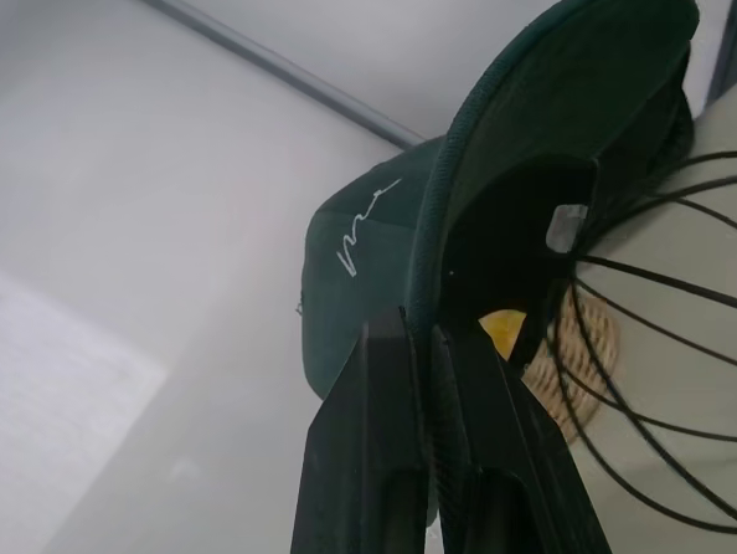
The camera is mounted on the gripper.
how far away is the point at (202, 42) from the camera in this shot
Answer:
The distance from the camera to the point at (202, 42) is 911 mm.
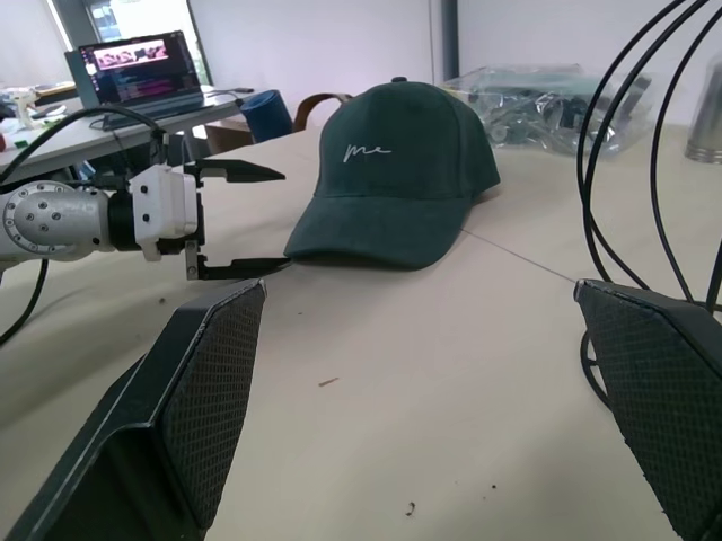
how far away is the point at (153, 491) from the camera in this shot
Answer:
The distance from the camera to the point at (153, 491) is 61 mm.
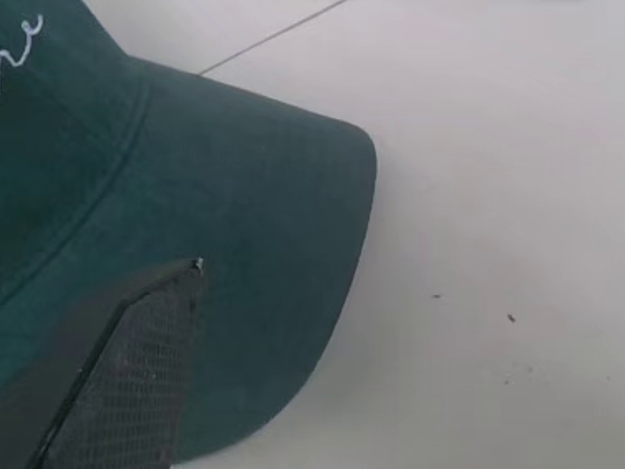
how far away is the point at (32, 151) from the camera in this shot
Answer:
The distance from the camera to the point at (32, 151) is 180 mm.
